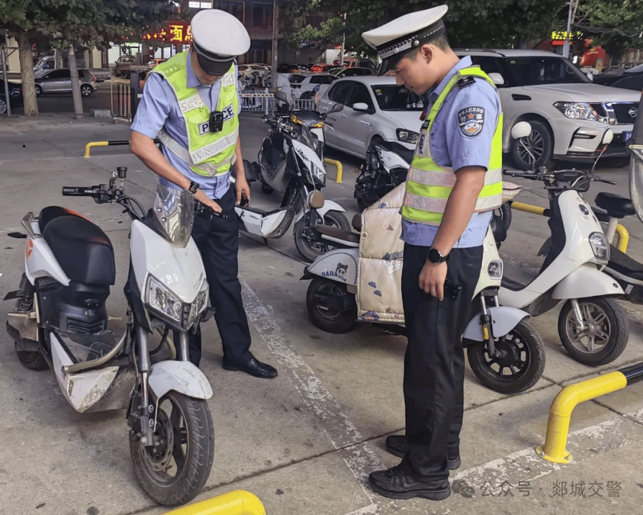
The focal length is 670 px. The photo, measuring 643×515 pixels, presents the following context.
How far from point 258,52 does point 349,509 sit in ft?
178

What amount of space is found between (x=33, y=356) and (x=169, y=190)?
1.71 meters

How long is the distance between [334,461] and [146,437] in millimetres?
920

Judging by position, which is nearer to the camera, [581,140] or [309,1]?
[581,140]

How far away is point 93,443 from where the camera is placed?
321 centimetres

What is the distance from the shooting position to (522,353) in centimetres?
403

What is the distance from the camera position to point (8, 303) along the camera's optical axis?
481cm

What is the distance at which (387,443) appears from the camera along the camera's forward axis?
10.7 ft

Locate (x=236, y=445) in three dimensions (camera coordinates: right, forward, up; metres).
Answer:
(-0.41, 3.25, -0.91)

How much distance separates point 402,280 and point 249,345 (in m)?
1.47

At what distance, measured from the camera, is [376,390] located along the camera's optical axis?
3.87 meters

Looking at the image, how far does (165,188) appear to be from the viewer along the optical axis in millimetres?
2801

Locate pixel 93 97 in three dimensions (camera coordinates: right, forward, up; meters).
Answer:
(-9.67, 28.53, 6.76)

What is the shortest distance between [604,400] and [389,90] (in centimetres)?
777

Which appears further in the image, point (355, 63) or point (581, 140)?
point (355, 63)

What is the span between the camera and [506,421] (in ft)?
11.7

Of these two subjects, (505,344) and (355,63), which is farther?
(355,63)

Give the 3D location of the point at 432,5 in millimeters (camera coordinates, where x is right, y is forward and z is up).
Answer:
(2453, 14883, 5577)

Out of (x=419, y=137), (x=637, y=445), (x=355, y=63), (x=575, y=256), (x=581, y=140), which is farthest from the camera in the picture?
(x=355, y=63)

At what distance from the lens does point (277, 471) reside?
305 centimetres

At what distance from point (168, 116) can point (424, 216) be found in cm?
145

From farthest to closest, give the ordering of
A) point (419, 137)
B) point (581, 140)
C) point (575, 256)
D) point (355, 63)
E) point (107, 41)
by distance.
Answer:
point (355, 63) → point (107, 41) → point (581, 140) → point (575, 256) → point (419, 137)

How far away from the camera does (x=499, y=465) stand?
3.17 metres
